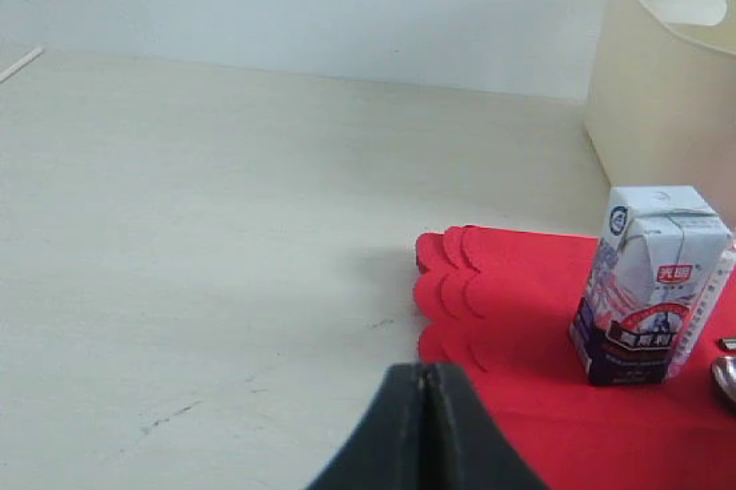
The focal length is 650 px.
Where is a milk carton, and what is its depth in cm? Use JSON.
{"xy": [664, 243], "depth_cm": 29.2}
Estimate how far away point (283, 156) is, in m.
0.540
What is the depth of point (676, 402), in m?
0.346
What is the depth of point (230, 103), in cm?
61.2
